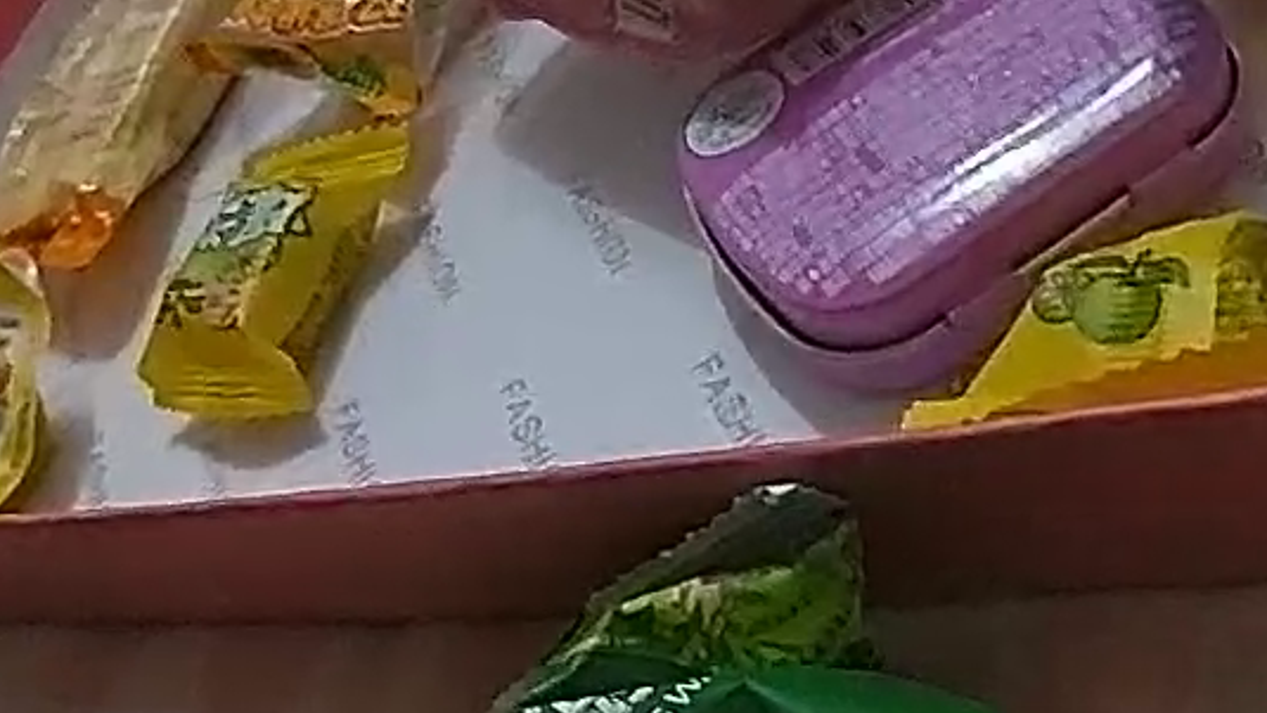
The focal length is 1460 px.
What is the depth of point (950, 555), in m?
0.127
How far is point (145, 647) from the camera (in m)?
0.179
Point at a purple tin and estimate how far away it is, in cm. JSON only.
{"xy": [1028, 93], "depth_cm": 14.7}
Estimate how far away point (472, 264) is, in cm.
19.3
